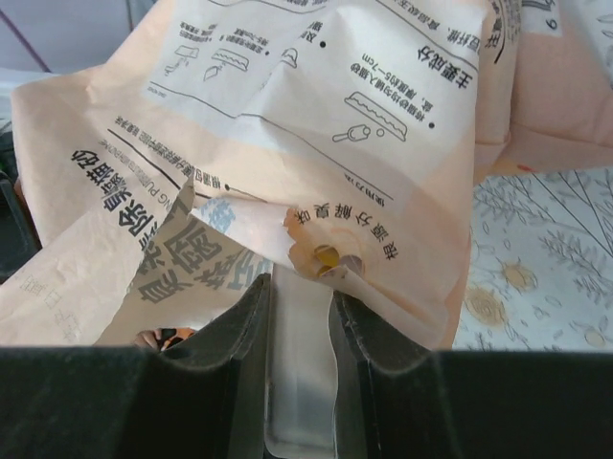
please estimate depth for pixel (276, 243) 108 millimetres
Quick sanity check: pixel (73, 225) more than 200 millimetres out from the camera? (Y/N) N
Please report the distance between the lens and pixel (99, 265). 138 millimetres
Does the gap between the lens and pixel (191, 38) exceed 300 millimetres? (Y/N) N
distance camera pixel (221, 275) 158 millimetres
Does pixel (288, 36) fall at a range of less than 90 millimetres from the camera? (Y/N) N
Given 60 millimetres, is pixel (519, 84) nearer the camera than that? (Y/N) N
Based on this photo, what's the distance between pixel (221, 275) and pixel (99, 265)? 46 millimetres
